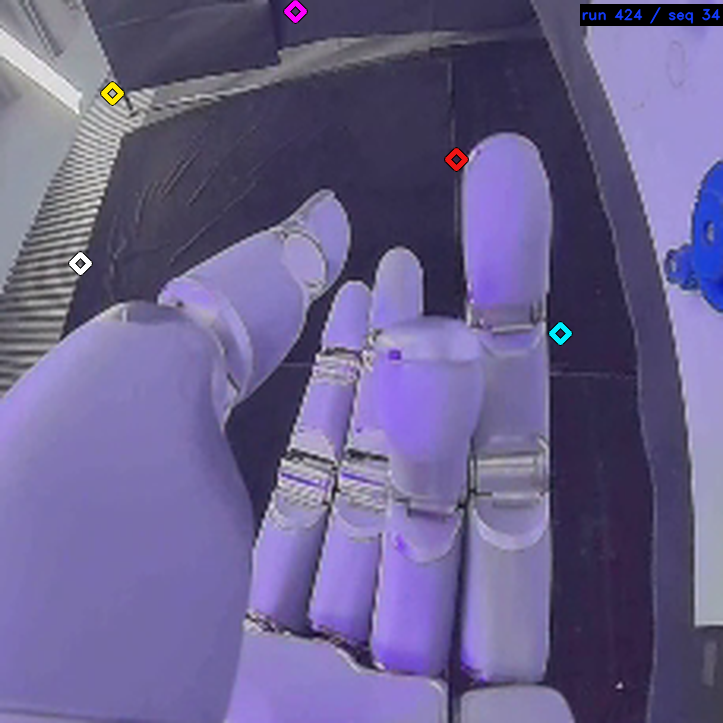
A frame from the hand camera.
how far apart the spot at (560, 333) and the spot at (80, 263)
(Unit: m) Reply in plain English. It's about 1.150 m.
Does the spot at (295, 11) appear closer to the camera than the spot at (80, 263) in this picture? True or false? False.
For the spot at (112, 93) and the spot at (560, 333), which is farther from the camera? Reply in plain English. The spot at (112, 93) is deeper.
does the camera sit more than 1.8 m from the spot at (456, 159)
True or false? False.
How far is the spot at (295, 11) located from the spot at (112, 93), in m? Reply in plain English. About 0.812 m.
